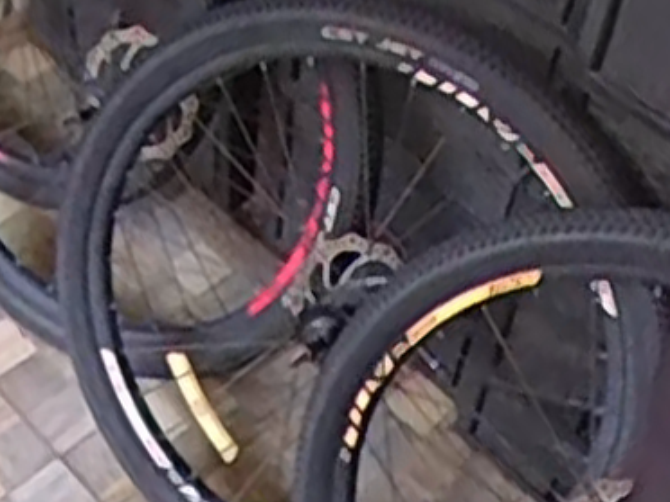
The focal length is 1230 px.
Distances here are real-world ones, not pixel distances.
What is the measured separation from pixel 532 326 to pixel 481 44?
331 millimetres

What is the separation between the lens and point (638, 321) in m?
1.02

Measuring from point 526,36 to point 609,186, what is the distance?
0.17 m

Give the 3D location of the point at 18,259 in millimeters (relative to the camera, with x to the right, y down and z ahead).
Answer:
(-381, 11, 1495)

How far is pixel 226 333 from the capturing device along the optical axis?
4.373 ft

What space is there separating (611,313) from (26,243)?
762 mm

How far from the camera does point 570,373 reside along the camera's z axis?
130.0 centimetres

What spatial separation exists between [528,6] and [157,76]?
352mm

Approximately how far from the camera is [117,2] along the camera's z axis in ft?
4.99

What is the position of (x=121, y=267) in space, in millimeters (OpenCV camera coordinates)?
(-249, 19, 1445)

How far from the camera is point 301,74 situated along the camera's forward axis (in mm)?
1389

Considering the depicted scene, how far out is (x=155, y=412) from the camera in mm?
1361

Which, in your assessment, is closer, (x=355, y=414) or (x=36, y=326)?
(x=355, y=414)

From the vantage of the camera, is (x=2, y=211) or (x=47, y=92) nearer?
(x=2, y=211)

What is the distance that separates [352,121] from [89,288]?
1.106 ft

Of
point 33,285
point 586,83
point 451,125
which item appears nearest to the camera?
point 586,83

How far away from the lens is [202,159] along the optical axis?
1534mm

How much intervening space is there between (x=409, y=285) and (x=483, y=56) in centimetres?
20.9

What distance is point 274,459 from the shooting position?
133.1 centimetres

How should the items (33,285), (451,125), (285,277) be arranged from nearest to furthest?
(451,125)
(285,277)
(33,285)

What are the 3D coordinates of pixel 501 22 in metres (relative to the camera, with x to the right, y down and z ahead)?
(0.147, -0.202, 1.079)

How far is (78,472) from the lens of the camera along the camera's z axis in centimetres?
142.8

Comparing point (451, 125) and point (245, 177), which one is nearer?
point (451, 125)
